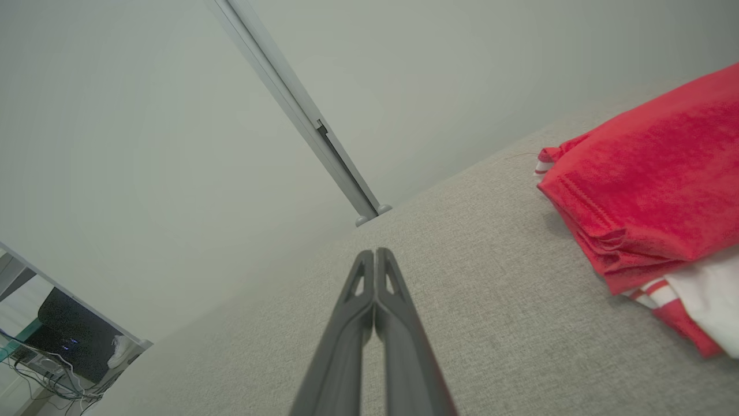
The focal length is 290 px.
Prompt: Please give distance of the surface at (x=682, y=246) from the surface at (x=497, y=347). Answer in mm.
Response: Approximately 107 millimetres.

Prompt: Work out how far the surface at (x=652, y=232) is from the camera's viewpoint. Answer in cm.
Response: Approximately 14.0 centimetres.

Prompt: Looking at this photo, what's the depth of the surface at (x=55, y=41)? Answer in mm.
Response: Approximately 552 millimetres.

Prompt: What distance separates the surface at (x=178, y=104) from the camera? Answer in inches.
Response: Approximately 24.7 inches.

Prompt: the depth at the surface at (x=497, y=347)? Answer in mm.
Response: Approximately 175 millimetres.

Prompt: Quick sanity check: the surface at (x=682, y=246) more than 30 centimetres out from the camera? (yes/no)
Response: No.

